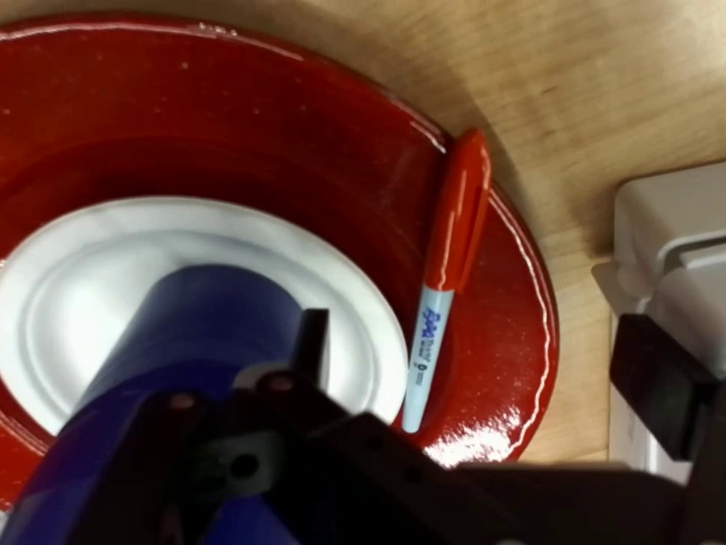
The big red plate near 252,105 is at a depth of six inches.
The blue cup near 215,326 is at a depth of six inches.
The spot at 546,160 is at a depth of seven inches.
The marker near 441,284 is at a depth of seven inches.
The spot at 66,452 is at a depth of five inches.
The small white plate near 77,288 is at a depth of eight inches.
